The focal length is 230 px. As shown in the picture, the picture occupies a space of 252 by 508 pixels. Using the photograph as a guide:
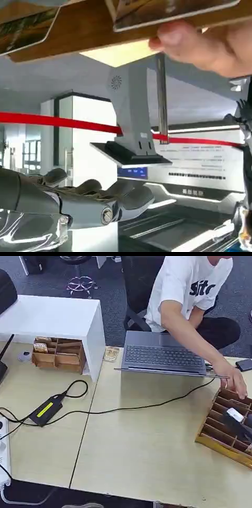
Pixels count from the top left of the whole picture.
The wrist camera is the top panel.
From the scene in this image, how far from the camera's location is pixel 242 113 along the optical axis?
5.631 feet

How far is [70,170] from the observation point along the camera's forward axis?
3.34m

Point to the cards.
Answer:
(19, 31)

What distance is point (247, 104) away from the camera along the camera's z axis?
1.75 meters

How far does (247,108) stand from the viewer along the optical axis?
1722mm
